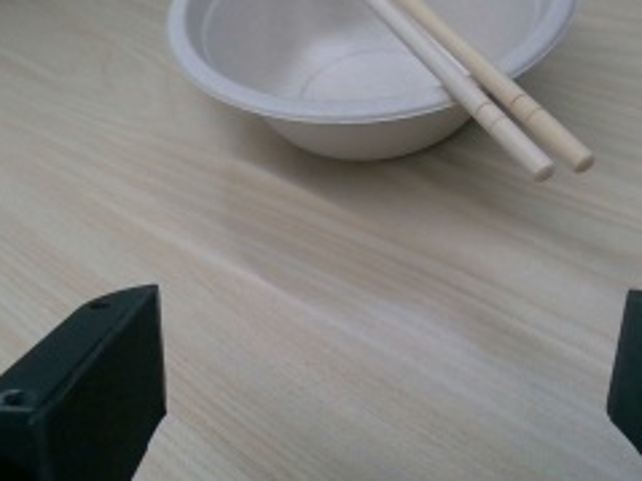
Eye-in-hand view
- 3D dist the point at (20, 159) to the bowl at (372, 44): 15.0 cm
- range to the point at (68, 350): 7.4 cm
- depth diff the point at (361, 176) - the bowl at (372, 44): -4.6 cm
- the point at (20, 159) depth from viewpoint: 23.6 cm
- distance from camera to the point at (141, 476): 14.6 cm
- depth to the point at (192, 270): 18.7 cm
